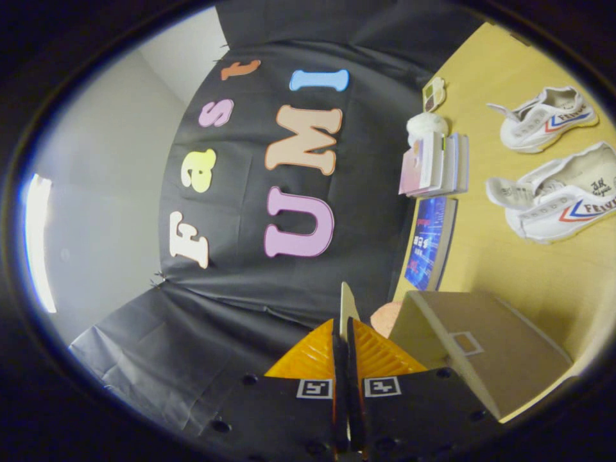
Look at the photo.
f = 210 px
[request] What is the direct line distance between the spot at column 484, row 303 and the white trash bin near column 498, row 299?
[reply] not in the image
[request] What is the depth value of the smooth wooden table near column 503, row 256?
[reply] 23.0 cm
